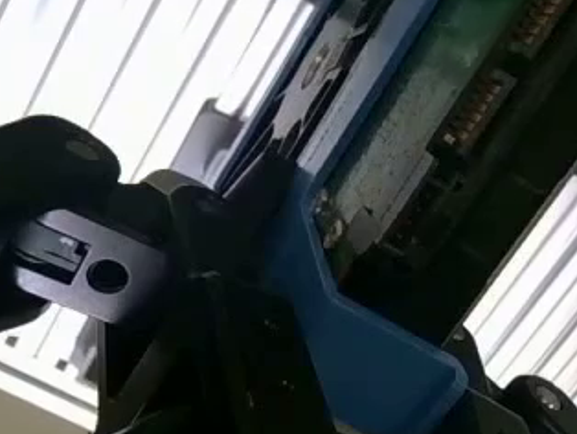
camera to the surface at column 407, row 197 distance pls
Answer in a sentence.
The surface at column 407, row 197 sits 11.4 centimetres from the camera.
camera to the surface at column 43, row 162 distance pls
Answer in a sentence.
The surface at column 43, row 162 sits 10.4 centimetres from the camera.
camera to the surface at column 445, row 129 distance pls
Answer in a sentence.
The surface at column 445, row 129 sits 11.4 centimetres from the camera.
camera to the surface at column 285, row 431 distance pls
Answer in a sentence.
The surface at column 285, row 431 sits 7.7 centimetres from the camera.
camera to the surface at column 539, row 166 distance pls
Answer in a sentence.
The surface at column 539, row 166 sits 11.1 centimetres from the camera.
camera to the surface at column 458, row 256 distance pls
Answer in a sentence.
The surface at column 458, row 256 sits 11.4 centimetres from the camera.
